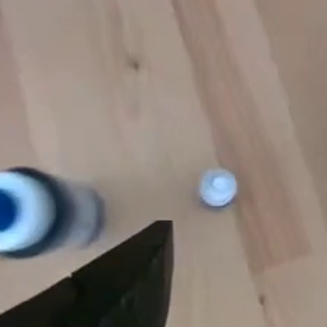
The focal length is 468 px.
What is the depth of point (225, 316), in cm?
24.5
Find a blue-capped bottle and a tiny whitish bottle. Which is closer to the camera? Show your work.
Blue-capped bottle: at (20, 213), depth ~ 15.0 cm
Tiny whitish bottle: at (215, 188), depth ~ 21.6 cm
Comparison: 15.0 < 21.6
Closer: blue-capped bottle
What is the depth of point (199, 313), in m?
0.24
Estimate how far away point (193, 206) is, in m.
0.25
